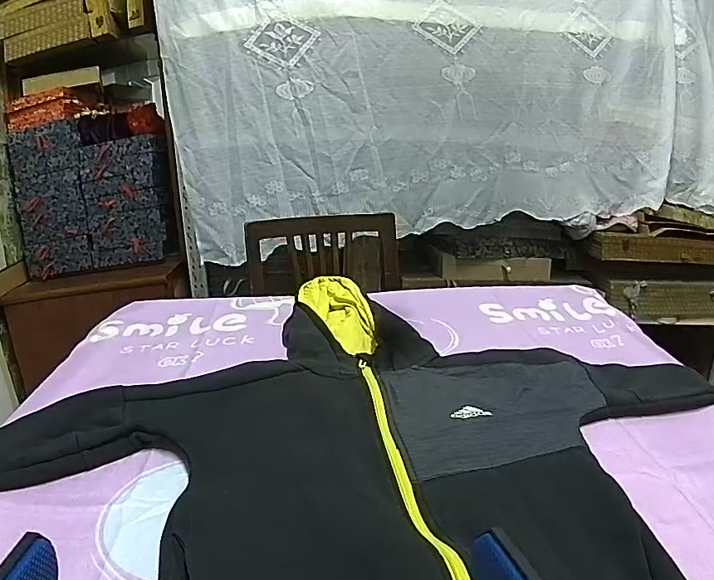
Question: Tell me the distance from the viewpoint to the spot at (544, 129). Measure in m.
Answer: About 1.33 m

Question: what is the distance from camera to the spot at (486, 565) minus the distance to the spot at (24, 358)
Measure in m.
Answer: About -1.26 m

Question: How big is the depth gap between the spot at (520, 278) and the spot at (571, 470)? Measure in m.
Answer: About 1.11 m

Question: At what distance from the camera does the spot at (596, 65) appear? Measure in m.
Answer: About 1.29 m

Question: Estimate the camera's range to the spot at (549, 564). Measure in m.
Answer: About 0.29 m

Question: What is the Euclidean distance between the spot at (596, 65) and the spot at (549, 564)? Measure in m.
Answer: About 1.44 m

